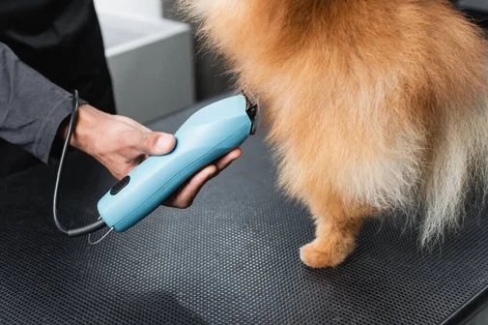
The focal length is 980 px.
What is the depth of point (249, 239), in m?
1.048
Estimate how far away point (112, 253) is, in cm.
102.3
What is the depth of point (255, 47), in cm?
91.6
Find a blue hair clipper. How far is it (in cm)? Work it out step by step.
Location: (167, 167)
Endpoints: (61, 231), (256, 105)
Size in the image = sqrt((256 - 61)^2 + (231 - 105)^2) = 232 px
True size: about 22.0 cm
Depth = focal length * true size / size in the image = 980 * 22.0 / 232 = 92.9 cm
